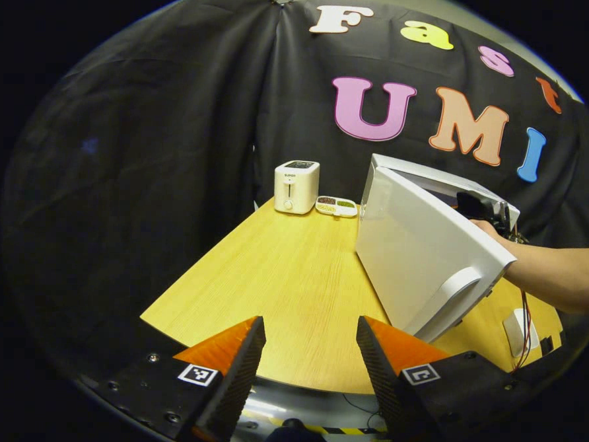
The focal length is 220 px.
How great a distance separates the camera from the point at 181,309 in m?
0.287

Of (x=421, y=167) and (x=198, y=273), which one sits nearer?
(x=198, y=273)

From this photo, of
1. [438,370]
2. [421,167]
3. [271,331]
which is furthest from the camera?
[421,167]

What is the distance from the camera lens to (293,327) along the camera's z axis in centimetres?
29.0

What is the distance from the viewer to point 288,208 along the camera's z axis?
65.9 cm

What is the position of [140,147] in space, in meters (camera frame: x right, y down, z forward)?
(-0.359, -0.197, 0.366)

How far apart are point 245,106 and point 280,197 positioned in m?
0.425

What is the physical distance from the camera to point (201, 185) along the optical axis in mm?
597

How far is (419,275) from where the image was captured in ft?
0.763

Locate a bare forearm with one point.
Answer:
[560, 276]

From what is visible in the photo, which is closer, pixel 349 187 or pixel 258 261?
pixel 258 261

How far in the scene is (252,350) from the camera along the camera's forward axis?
10.0cm

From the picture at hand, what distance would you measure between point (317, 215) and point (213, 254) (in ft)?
1.233

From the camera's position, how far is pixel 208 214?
0.673m

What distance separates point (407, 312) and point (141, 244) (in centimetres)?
59.6

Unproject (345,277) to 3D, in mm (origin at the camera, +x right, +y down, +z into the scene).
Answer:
(104, 133, 416)

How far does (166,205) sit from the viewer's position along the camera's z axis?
495mm

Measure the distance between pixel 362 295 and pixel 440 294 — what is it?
221mm
